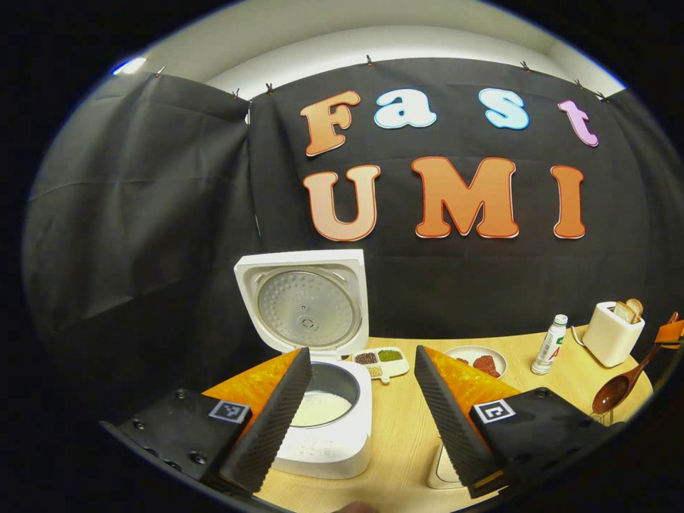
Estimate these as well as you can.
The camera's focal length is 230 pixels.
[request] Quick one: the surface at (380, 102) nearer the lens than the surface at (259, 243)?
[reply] Yes
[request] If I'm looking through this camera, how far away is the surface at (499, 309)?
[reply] 25.3 inches
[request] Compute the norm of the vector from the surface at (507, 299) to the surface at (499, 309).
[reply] 2.0 inches
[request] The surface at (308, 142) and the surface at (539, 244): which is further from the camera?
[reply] The surface at (308, 142)
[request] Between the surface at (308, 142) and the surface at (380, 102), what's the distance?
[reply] 14.2 inches
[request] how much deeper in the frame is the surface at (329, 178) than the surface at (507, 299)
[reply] 9.0 inches
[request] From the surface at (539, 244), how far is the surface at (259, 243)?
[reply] 46.2 inches
